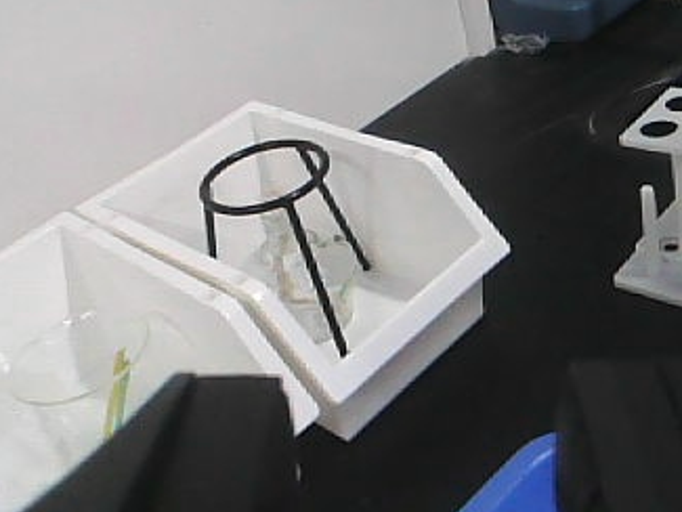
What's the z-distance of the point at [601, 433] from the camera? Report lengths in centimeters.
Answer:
10.7 cm.
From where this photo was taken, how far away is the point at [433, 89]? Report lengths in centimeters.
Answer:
I'd say 95.9 cm.
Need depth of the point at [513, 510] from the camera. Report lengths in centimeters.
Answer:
The depth is 51.5 cm.
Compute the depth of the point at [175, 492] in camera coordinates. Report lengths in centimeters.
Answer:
The camera is 9.8 cm from the point at [175, 492].
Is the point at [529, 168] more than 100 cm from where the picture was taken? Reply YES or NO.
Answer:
NO
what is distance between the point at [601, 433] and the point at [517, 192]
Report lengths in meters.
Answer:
Somewhere around 0.691 m.
